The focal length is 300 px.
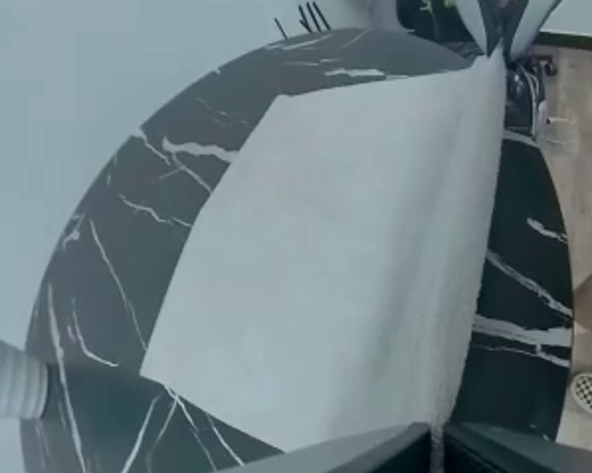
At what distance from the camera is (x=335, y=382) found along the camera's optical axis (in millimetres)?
152

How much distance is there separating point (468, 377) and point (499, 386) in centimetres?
1.6

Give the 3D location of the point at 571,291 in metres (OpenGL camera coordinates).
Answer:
(0.133, -0.025, -0.103)

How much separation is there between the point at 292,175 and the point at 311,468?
224mm

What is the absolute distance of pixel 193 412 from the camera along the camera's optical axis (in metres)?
0.20

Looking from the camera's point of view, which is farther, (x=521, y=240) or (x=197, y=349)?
(x=197, y=349)

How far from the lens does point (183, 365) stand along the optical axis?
0.23 meters

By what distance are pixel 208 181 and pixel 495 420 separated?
1.066 feet

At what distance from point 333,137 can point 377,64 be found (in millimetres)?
116

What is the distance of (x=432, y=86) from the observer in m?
0.24

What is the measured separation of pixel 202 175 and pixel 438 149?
248 mm

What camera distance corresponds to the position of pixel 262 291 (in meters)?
0.21

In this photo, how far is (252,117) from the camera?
36.1cm

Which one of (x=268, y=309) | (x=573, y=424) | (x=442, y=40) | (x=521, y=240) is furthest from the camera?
(x=442, y=40)

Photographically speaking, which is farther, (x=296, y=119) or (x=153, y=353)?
(x=296, y=119)

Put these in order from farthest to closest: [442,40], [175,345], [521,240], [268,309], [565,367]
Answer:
1. [442,40]
2. [175,345]
3. [268,309]
4. [521,240]
5. [565,367]

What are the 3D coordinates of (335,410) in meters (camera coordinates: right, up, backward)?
(0.015, -0.093, -0.147)

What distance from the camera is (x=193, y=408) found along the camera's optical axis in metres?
0.20

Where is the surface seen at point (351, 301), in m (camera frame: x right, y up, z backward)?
(0.031, -0.038, -0.171)

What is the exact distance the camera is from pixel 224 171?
324 mm

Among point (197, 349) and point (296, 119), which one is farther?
point (296, 119)

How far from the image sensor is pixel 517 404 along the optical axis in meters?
0.10

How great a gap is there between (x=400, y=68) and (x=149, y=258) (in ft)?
1.03
